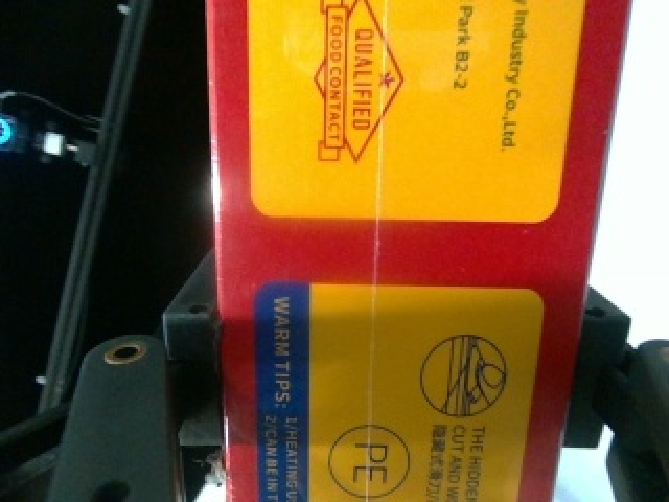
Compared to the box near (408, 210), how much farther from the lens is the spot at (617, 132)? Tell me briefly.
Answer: About 23.3 cm further away.
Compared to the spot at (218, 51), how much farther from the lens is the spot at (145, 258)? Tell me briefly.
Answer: About 101.4 cm further away.
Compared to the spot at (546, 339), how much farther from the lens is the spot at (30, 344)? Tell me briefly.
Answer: About 91.3 cm further away.
